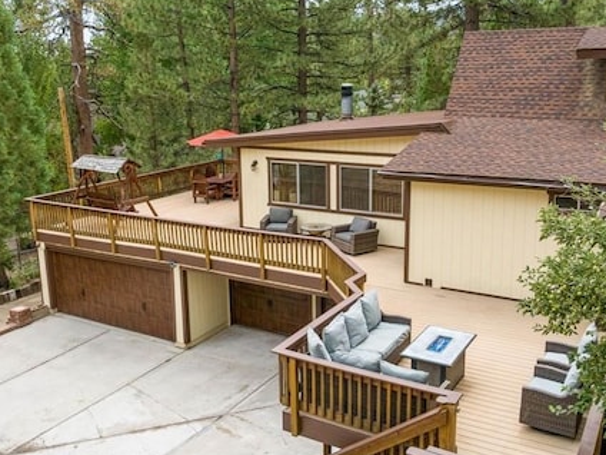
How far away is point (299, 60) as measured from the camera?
20.5 m

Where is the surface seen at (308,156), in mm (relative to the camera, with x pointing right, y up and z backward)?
(118, 1694, -14557)

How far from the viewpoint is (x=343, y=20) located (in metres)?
20.9

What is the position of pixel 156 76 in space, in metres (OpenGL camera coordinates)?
(-5.24, 5.40, -21.65)

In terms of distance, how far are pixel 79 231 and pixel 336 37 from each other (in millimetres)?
11435

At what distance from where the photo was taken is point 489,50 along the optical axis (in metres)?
14.8

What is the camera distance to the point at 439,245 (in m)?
11.4

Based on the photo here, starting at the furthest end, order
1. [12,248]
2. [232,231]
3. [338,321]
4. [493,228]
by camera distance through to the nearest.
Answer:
[12,248]
[232,231]
[493,228]
[338,321]

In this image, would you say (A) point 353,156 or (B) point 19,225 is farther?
(B) point 19,225

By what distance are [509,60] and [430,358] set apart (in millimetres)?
9616

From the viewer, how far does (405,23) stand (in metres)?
19.4

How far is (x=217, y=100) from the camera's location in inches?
868

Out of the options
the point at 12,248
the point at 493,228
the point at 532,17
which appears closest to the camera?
the point at 493,228

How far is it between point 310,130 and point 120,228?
5.13 metres

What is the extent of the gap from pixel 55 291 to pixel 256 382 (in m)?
7.15

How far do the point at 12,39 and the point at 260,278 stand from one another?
39.2 ft

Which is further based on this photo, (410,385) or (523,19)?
(523,19)

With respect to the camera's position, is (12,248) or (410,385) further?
(12,248)

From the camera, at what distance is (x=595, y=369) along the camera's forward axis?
4695 millimetres

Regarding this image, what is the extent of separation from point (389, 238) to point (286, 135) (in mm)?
3411

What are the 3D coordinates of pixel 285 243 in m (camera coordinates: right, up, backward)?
(-0.36, -0.33, -12.20)

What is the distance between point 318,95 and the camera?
71.8 ft

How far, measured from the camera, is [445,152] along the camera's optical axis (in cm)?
1171
